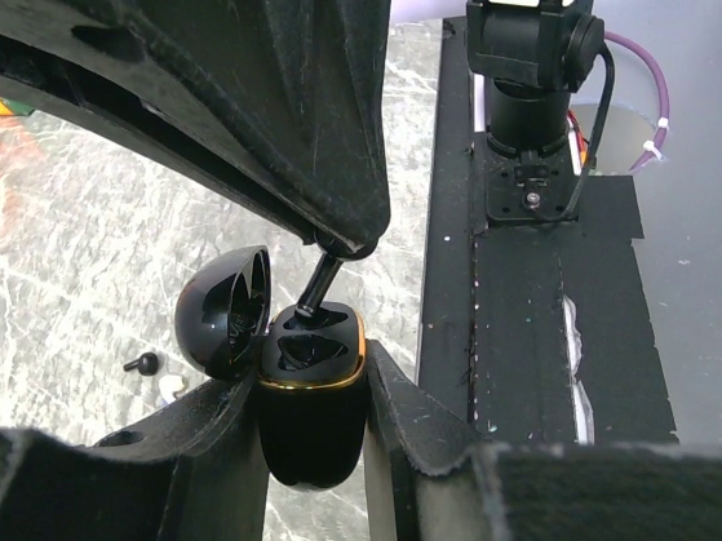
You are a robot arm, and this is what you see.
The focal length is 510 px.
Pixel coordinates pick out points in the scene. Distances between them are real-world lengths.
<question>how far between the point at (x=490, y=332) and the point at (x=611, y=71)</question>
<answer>21.5cm</answer>
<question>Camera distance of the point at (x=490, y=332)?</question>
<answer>35.8cm</answer>
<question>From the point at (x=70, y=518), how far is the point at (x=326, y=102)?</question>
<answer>8.7cm</answer>
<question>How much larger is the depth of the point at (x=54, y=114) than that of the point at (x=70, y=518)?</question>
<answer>6.0cm</answer>
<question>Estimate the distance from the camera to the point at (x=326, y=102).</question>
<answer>10.1cm</answer>
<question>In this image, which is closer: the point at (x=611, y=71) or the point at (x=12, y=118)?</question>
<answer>the point at (x=611, y=71)</answer>
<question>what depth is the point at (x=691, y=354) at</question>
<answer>32.3cm</answer>
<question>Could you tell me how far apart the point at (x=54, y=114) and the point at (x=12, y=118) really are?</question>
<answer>73.6cm</answer>
